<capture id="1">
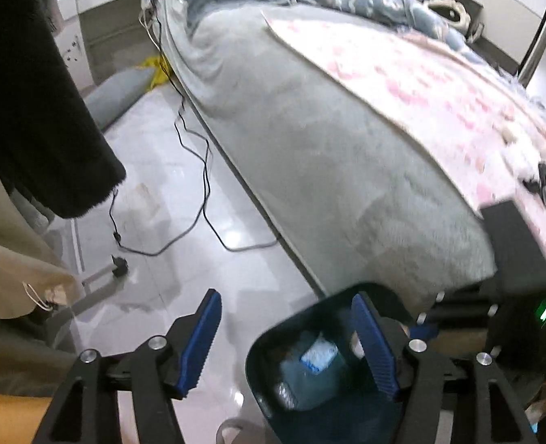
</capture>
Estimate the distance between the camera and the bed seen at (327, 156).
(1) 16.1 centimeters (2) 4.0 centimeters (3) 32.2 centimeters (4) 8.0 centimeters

(3)

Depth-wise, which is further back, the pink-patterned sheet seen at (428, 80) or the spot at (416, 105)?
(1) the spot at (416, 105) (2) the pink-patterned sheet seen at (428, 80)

(2)

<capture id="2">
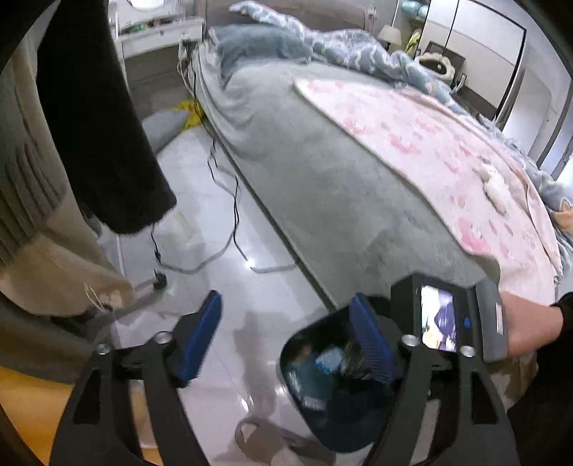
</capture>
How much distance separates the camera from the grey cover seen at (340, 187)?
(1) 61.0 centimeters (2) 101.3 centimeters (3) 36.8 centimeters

(3)

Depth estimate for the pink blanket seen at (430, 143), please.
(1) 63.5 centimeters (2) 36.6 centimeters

(2)

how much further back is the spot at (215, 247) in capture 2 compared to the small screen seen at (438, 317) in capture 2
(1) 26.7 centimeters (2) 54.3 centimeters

(2)

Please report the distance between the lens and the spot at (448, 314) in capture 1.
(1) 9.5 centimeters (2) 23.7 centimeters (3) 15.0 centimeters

(3)

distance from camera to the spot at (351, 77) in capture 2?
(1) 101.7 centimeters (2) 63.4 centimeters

(2)

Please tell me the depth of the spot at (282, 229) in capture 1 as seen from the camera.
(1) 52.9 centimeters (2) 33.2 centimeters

(1)

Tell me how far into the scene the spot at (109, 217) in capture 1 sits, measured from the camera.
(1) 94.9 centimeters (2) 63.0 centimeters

(2)

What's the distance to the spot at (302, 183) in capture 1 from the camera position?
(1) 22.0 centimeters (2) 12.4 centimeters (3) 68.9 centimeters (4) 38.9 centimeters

(4)

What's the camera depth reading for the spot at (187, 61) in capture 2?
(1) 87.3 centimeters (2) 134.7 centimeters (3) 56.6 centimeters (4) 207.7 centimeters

(1)

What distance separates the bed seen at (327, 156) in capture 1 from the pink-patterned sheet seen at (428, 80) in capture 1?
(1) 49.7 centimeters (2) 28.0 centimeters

(2)

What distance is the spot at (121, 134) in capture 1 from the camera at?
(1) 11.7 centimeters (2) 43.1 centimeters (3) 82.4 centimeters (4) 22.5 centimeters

(3)

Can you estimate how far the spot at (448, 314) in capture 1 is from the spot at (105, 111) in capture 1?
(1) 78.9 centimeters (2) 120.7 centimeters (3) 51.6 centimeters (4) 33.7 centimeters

(2)

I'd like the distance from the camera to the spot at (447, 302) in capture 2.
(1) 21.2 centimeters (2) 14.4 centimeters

(2)

